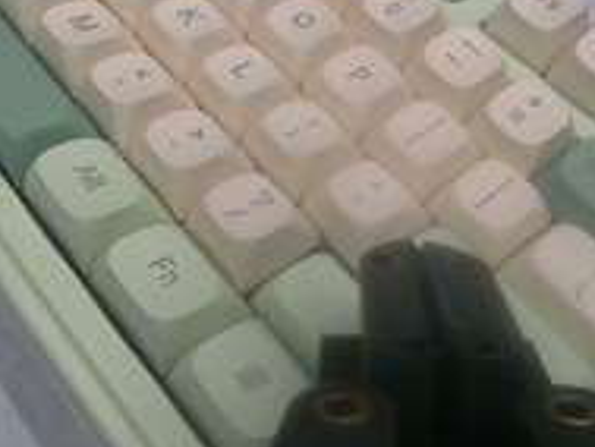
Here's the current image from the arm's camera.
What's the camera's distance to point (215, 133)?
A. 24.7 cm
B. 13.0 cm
B

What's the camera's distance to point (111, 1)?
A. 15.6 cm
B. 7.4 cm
A

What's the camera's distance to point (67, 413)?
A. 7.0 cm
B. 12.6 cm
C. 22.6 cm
B

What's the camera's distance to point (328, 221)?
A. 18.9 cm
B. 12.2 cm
B

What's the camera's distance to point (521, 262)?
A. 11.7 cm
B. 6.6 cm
A

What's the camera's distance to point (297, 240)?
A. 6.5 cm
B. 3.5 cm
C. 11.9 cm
C

